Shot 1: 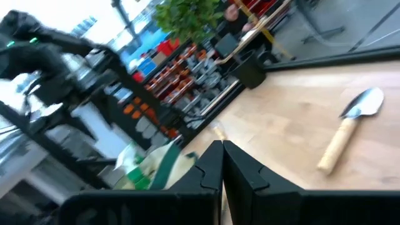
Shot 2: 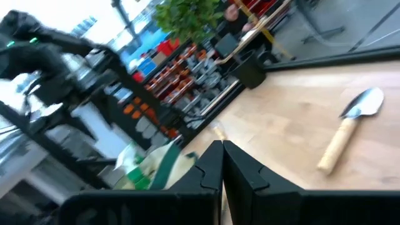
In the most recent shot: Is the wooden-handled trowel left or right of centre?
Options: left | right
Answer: right
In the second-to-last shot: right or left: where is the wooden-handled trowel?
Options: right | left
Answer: right
